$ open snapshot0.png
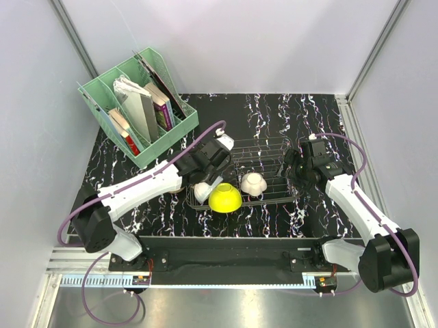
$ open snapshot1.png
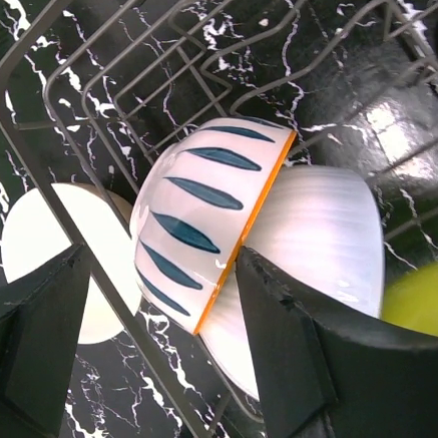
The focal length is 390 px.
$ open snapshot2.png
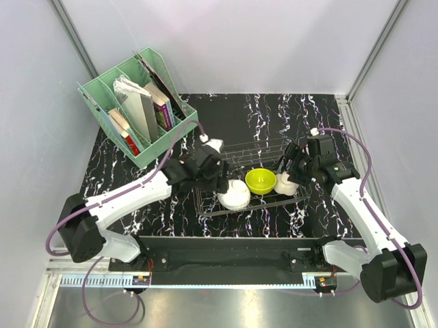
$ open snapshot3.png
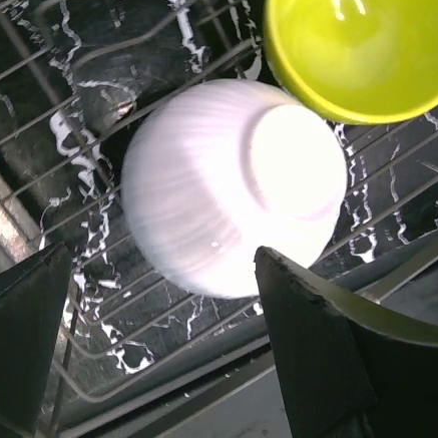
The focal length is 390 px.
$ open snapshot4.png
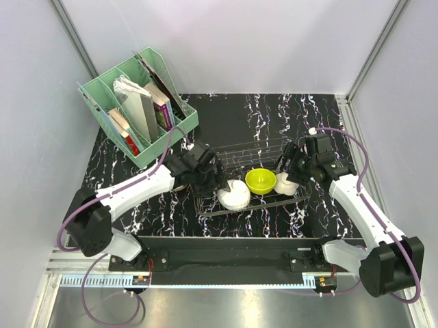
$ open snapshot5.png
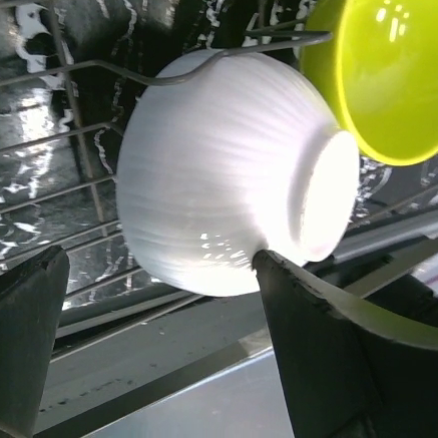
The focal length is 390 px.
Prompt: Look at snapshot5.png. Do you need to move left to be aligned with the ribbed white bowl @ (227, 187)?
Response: no

